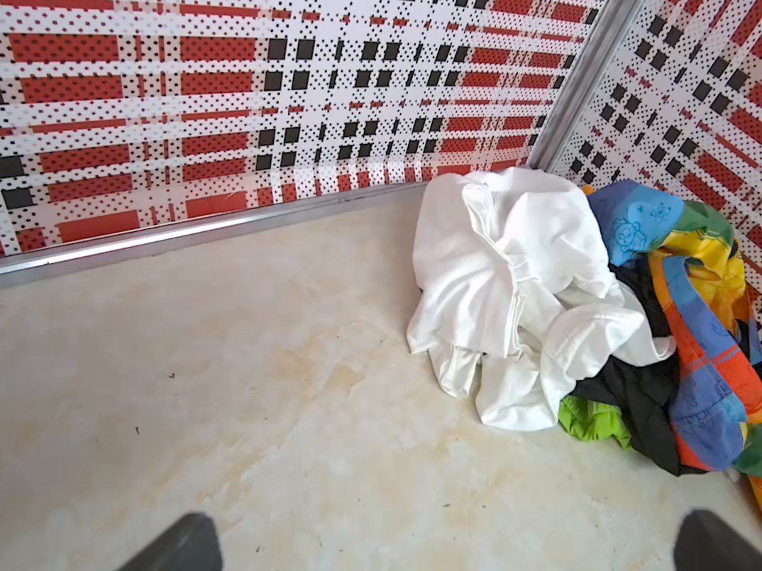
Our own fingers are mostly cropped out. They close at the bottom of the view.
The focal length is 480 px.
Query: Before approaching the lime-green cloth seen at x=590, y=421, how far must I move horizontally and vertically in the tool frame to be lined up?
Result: right: 6.0 inches, down: 10.3 inches
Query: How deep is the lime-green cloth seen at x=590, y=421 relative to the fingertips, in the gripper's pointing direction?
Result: about 12.1 inches
